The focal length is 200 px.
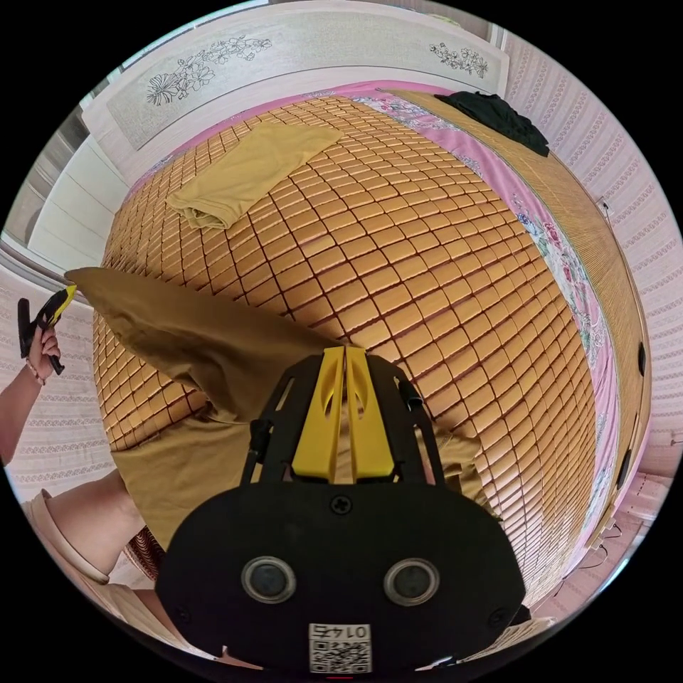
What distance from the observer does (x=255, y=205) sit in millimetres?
221

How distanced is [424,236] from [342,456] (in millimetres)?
257

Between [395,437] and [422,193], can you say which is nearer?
[395,437]

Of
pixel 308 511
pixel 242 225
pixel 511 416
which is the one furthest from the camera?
pixel 242 225

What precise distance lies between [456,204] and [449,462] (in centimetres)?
32.4

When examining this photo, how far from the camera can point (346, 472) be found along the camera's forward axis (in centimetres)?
18.0

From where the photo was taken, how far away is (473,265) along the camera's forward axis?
0.638ft

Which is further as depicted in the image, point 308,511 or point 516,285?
point 516,285

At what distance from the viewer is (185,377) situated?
185 millimetres

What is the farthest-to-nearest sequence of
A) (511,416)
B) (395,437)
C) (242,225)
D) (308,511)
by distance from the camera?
(242,225) → (511,416) → (395,437) → (308,511)

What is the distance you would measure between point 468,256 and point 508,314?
83mm

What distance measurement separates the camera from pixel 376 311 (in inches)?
7.54

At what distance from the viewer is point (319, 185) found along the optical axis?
0.221 meters

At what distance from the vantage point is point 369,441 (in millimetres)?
66

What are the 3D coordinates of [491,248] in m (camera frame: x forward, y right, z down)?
(0.198, 0.193, -0.130)

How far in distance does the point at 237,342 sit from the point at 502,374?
283 mm

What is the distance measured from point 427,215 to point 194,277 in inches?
12.32

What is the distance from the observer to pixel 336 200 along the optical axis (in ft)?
0.704

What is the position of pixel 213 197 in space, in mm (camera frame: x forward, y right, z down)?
(209, -195, -226)

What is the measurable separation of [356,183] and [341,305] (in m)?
0.186

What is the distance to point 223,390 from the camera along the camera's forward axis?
0.607 ft

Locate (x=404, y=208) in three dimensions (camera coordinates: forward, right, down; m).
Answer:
(0.210, 0.078, -0.179)
